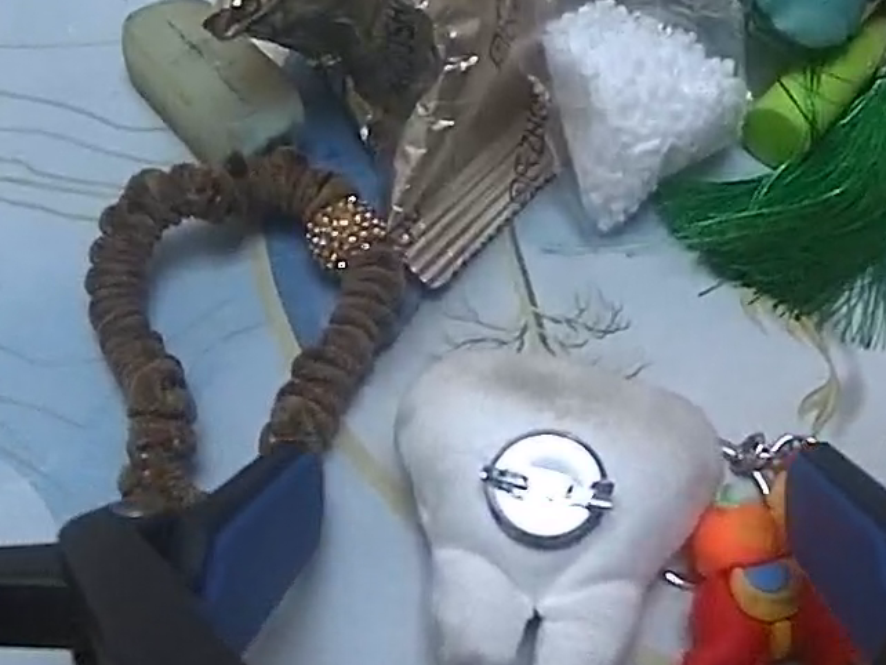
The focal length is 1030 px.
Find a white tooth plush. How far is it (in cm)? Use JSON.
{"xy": [549, 508], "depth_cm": 14.9}
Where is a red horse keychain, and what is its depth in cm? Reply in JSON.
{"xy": [745, 640], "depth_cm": 15.1}
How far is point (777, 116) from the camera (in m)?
0.225
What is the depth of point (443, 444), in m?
0.156
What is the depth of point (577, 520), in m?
0.149
